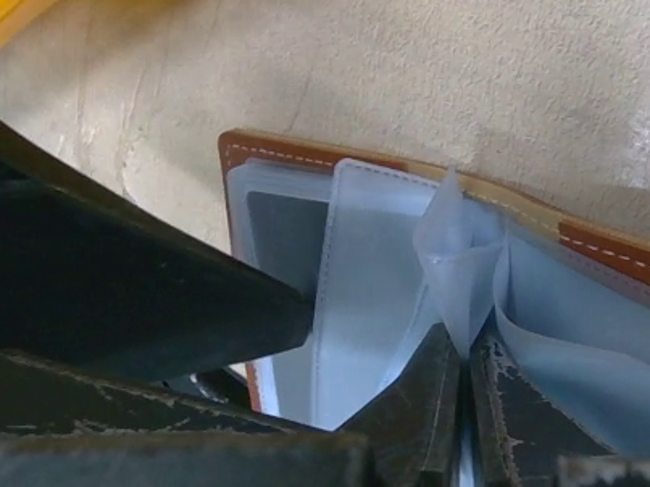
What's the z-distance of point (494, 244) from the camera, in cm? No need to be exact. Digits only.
12

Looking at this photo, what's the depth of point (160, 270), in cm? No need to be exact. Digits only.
15

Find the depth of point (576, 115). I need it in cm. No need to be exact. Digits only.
12

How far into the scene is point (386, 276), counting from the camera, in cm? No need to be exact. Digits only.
15

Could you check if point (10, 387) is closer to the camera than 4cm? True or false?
False

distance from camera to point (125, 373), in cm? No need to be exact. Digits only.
16

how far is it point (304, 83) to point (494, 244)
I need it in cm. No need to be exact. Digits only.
7

